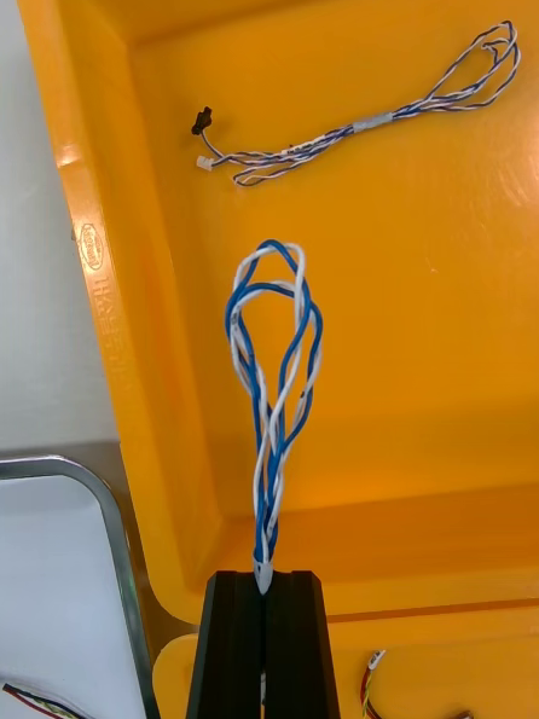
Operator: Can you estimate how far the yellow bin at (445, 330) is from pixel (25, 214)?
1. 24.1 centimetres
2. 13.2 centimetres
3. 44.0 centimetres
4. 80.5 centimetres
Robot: 1
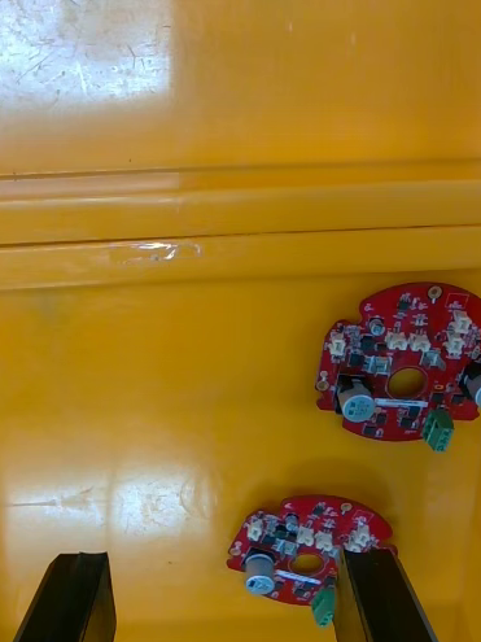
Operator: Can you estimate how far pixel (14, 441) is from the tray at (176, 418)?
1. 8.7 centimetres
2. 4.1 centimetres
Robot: 1
